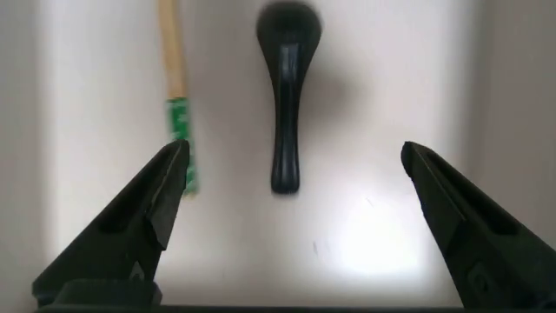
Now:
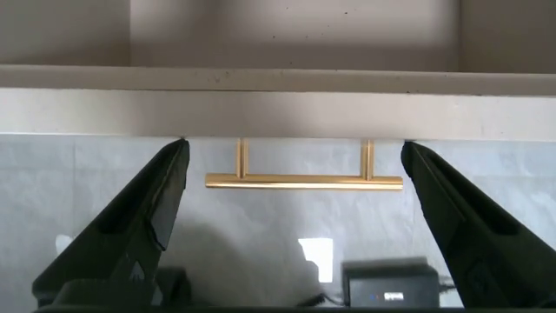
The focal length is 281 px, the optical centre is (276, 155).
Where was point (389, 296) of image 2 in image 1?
out of view
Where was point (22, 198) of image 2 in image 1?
out of view
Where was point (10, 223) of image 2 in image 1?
out of view
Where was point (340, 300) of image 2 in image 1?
out of view
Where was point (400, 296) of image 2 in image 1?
out of view
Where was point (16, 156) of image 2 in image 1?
out of view
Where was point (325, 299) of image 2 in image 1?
out of view
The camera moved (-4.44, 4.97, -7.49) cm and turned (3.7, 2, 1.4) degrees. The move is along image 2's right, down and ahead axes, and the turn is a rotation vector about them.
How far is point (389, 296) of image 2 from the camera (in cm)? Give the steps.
Match in image 1: out of view, so can't triangulate
Depth by eye ≈ 61.1 cm
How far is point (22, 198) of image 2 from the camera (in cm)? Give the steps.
Match in image 1: out of view, so can't triangulate
Depth by eye ≈ 68.2 cm
